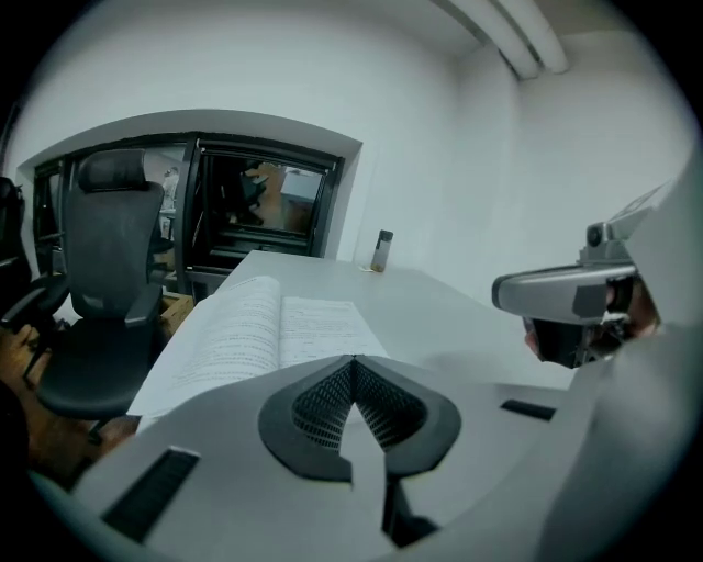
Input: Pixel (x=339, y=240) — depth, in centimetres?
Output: 82.3
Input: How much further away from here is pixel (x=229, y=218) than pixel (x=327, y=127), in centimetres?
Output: 70.2
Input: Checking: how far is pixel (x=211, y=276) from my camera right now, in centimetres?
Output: 88.7
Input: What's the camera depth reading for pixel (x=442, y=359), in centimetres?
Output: 25.7
